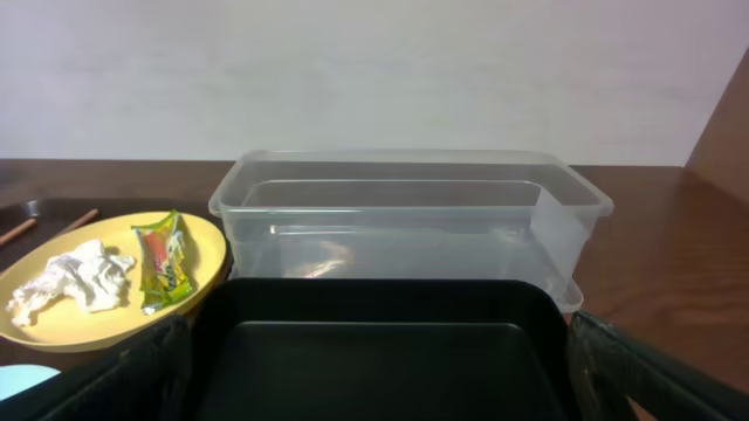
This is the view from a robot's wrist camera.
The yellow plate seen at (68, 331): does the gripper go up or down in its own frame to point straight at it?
Down
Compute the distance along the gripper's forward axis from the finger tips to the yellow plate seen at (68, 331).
6.2 inches
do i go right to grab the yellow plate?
No
